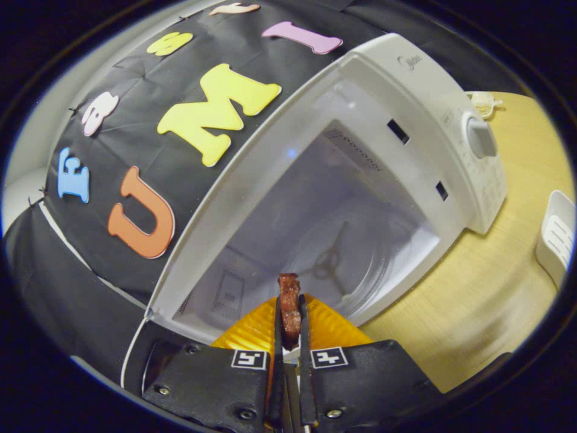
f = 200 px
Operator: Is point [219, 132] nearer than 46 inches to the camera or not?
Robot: yes
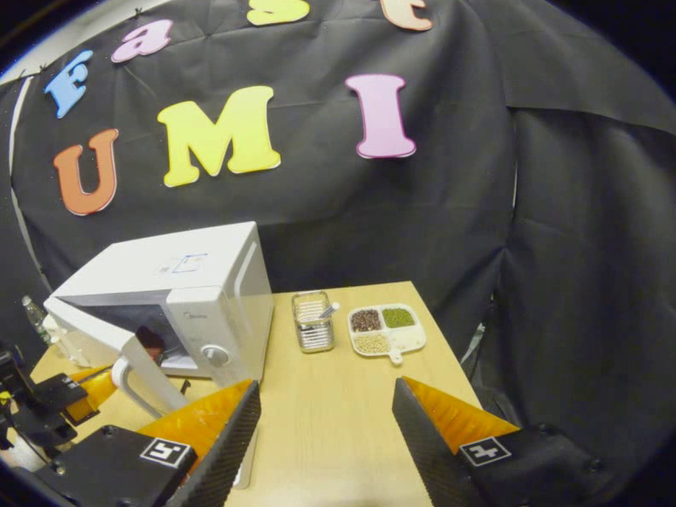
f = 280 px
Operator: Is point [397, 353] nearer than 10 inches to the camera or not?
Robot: no
